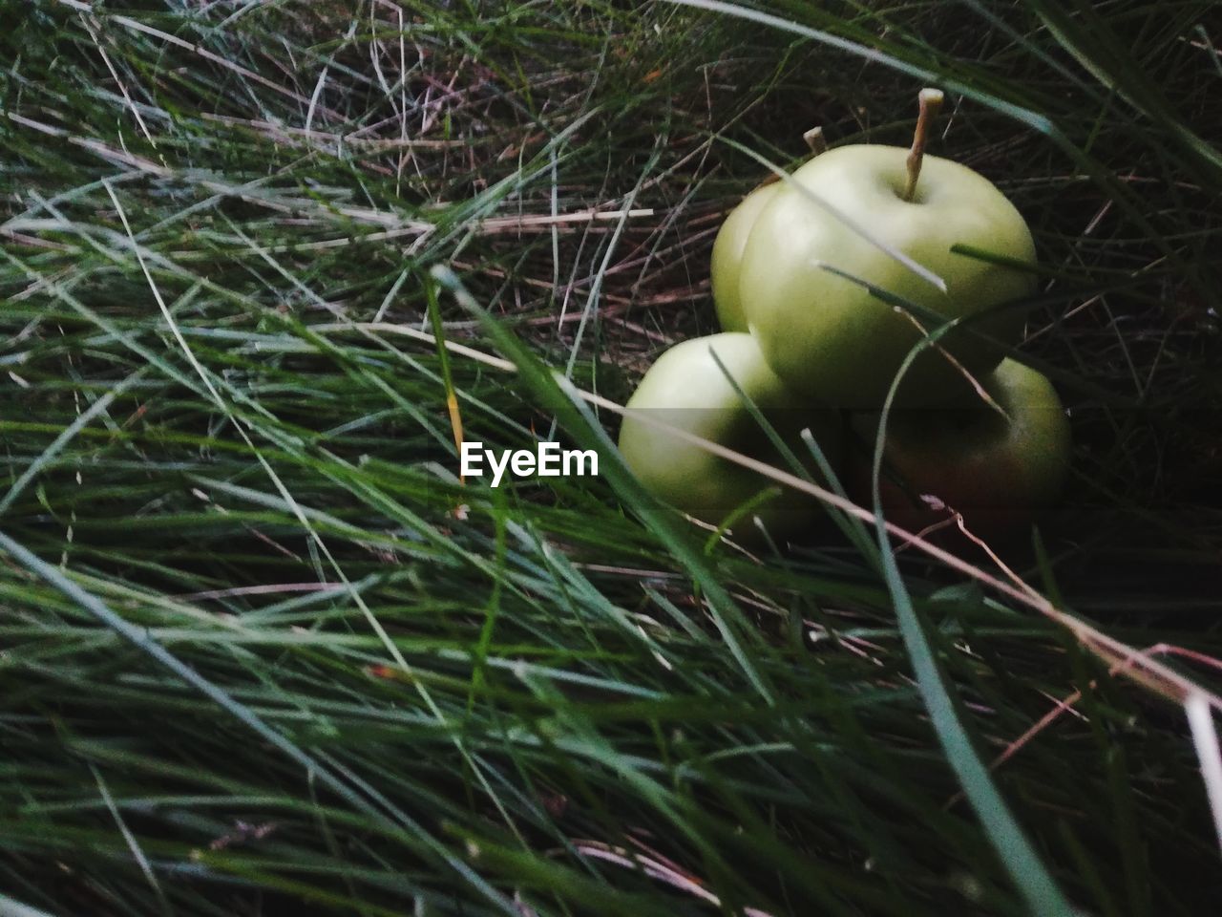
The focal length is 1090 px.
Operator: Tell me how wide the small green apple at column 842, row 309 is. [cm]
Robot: 6.8
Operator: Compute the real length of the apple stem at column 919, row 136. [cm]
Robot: 2.6
